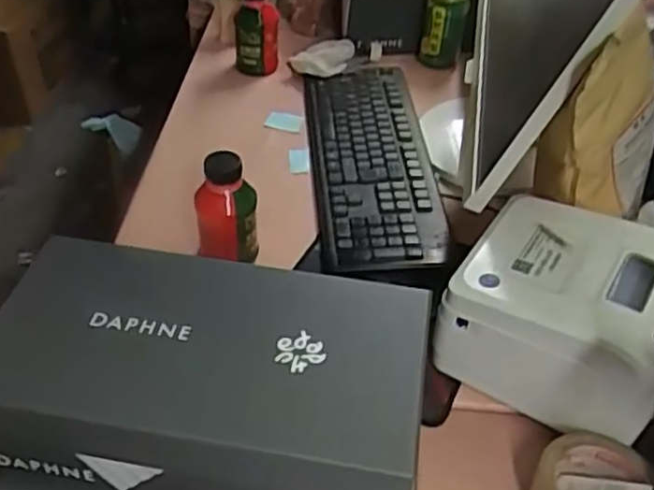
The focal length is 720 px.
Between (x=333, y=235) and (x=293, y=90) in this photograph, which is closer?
(x=333, y=235)

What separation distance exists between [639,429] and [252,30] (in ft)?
2.419

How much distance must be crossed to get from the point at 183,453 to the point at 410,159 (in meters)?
0.576

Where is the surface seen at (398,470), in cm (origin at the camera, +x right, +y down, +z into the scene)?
(4.2, 13.2, 41.6)

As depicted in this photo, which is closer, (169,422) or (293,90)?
(169,422)

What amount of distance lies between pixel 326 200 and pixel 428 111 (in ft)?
0.956

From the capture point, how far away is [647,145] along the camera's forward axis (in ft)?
2.524

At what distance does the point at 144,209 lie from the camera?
115.6 cm

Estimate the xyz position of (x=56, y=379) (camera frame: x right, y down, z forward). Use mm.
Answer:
(-174, 86, 452)

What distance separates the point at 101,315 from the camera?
0.489 meters

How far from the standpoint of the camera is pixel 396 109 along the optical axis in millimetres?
986

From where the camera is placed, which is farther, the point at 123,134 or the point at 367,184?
the point at 123,134

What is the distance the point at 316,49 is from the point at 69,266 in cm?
66.8

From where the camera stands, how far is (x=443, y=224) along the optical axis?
833 mm

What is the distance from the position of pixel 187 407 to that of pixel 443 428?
307mm

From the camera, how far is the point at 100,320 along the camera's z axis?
0.489 m

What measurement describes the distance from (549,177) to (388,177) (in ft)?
0.749

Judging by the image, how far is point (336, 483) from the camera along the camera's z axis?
430mm

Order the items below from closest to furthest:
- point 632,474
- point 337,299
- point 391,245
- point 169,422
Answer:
point 169,422 → point 337,299 → point 632,474 → point 391,245

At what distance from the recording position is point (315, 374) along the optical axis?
470 mm

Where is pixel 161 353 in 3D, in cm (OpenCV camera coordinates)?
(-11.3, 7.4, 48.3)

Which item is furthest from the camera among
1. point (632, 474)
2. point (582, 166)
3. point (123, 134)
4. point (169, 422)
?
point (123, 134)

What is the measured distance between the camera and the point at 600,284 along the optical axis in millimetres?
613
